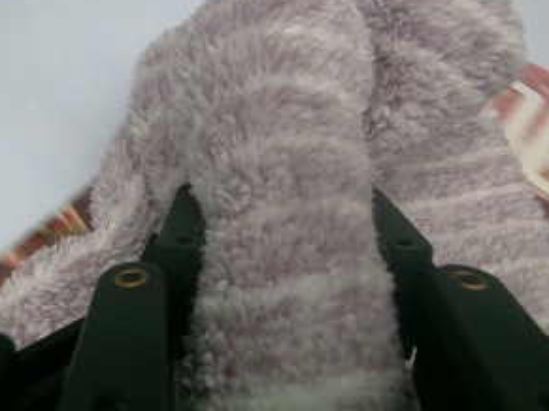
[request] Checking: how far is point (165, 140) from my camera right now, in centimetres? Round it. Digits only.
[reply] 9
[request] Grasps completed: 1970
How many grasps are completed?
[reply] 1970 grasps
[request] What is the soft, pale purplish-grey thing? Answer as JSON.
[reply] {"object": "fuzzy fabric item"}
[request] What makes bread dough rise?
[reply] Yeast
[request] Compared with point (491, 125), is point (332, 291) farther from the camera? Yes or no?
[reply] no
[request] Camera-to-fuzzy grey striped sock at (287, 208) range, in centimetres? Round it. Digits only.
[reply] 7
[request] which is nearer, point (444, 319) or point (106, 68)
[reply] point (444, 319)
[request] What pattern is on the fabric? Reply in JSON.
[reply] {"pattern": "stripes"}
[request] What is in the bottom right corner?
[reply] It is a black gripper finger.
